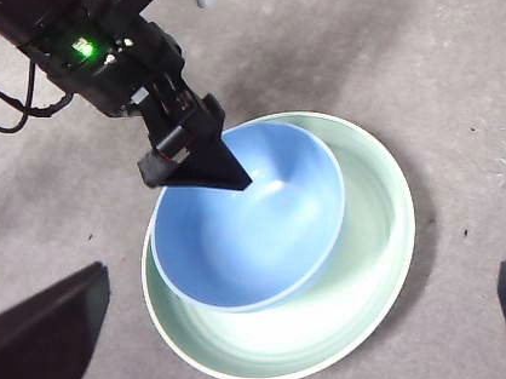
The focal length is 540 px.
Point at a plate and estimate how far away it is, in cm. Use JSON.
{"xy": [287, 342], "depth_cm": 36.2}
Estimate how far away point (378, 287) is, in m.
0.36
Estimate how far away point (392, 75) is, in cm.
45.2
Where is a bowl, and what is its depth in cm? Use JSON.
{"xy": [234, 251], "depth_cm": 40.0}
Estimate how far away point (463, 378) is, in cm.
32.2
